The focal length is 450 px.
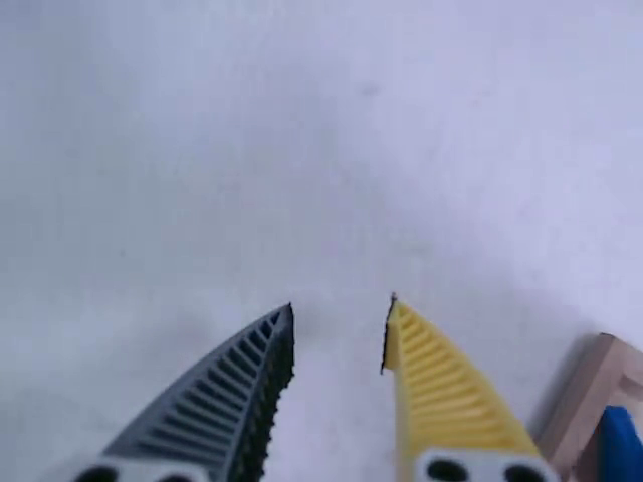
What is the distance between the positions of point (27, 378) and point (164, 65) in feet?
0.36

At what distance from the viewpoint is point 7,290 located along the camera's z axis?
144 mm

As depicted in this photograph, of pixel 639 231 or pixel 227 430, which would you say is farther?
pixel 639 231

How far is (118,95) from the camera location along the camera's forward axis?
149 mm

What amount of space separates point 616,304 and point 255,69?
0.15 meters

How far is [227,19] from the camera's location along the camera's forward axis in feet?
0.50

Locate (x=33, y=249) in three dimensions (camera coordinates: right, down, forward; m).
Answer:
(-0.091, 0.002, 0.145)

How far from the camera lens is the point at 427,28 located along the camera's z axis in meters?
0.16

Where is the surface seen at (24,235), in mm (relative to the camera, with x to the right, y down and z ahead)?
(-94, -2, 145)

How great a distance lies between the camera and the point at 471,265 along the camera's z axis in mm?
158

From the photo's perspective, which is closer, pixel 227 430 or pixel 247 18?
pixel 227 430

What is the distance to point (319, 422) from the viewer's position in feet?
0.49

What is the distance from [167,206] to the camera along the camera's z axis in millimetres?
149

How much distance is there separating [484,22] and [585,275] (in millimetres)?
97

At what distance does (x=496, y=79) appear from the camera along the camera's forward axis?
0.16 metres

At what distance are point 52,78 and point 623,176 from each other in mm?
199

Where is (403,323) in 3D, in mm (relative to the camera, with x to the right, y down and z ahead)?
(21, 21, 117)

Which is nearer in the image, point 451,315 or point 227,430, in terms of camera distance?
point 227,430

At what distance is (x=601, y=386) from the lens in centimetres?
15.2

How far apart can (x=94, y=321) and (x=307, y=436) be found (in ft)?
0.26

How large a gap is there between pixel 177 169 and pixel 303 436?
9.7 centimetres
